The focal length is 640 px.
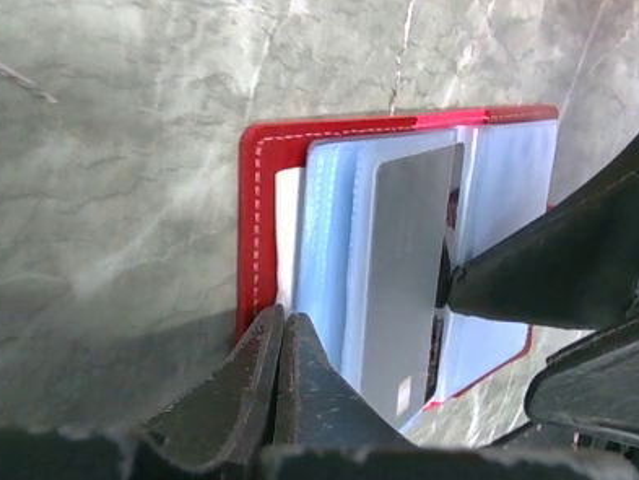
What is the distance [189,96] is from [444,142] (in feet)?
0.290

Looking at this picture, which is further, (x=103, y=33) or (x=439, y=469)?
(x=103, y=33)

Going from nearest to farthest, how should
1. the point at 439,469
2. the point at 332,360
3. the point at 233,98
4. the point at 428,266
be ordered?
the point at 439,469
the point at 233,98
the point at 332,360
the point at 428,266

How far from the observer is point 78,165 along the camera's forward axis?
0.110 m

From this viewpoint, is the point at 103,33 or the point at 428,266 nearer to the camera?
the point at 103,33

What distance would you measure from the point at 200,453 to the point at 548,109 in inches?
8.52

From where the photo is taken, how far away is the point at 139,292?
12.6cm

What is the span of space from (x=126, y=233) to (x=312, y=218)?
0.047 metres

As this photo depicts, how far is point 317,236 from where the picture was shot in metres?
0.154

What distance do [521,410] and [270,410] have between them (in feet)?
0.814

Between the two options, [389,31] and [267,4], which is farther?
[389,31]

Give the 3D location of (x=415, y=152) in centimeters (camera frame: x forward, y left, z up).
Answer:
(17.6, -2.6, 2.4)

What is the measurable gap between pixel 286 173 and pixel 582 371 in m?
0.082

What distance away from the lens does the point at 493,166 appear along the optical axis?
0.696 ft

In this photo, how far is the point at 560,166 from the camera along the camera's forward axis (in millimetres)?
273

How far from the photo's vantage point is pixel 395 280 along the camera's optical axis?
0.179m

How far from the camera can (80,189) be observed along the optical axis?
11.2 cm

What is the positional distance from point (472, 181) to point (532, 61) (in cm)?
6.0

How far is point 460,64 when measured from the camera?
0.640 ft

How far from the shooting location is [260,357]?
110 millimetres

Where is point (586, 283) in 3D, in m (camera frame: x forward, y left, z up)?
(0.209, -0.088, -0.014)

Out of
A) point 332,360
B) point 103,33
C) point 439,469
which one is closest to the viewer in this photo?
point 439,469

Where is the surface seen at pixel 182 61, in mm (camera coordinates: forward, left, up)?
(121, 26, 34)
